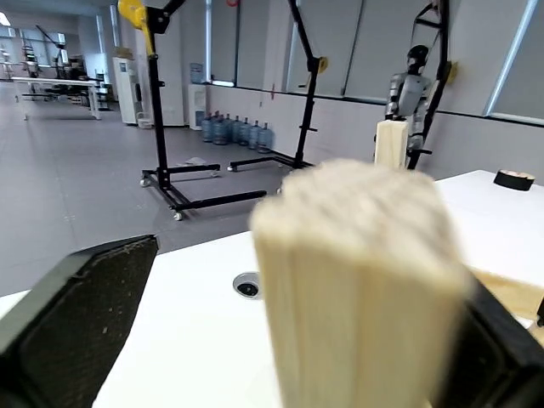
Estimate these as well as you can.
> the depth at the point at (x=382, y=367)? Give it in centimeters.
6.5
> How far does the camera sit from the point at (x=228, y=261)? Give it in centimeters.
40.1
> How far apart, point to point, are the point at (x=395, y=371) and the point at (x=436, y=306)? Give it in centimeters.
2.1
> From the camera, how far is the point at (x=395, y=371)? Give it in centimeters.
6.3
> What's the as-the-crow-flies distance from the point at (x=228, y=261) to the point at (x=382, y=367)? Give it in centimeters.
35.0
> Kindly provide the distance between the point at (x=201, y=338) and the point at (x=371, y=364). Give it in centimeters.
25.0
